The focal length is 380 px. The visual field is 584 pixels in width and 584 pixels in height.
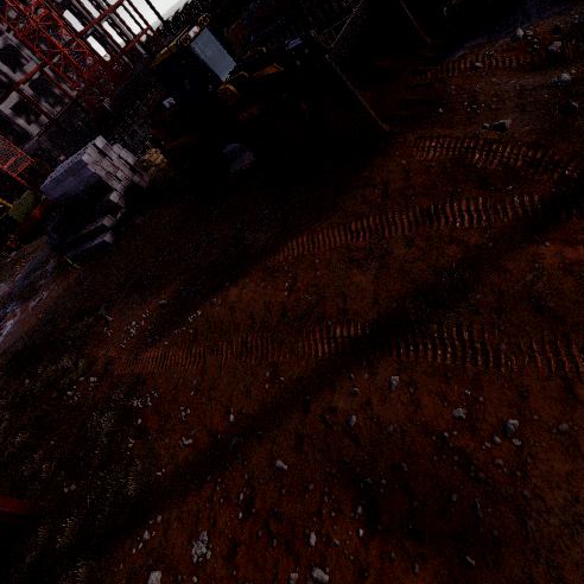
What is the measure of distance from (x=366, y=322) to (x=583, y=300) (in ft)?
10.4

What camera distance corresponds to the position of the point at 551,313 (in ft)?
16.1

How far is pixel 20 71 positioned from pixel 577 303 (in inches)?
2173

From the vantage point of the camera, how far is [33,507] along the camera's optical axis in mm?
9118

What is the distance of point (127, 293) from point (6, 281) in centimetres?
1812

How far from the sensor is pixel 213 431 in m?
7.39

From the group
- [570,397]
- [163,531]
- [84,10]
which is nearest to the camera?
[570,397]

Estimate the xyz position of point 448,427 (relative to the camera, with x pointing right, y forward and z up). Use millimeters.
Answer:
(2040, 4879, -1764)

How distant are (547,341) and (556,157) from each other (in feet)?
11.5

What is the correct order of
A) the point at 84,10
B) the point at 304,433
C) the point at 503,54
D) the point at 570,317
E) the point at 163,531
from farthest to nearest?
the point at 84,10 > the point at 503,54 > the point at 163,531 > the point at 304,433 > the point at 570,317

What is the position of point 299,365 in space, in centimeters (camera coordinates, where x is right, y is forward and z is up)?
(16, 704, -134)

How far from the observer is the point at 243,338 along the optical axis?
8412mm

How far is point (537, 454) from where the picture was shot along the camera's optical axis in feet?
13.8

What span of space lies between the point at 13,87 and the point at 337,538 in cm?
4813

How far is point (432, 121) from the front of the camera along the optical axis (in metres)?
8.93

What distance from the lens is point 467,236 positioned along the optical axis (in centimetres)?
644

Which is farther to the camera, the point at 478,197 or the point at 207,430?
the point at 207,430

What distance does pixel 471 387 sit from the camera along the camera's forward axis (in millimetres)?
5018

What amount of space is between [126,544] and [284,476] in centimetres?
340

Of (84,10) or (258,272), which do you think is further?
(84,10)

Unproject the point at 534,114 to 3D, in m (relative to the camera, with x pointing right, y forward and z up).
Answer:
(4.76, 7.07, 3.47)

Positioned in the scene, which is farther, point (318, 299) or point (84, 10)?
point (84, 10)

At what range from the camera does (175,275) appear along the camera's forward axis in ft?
39.7
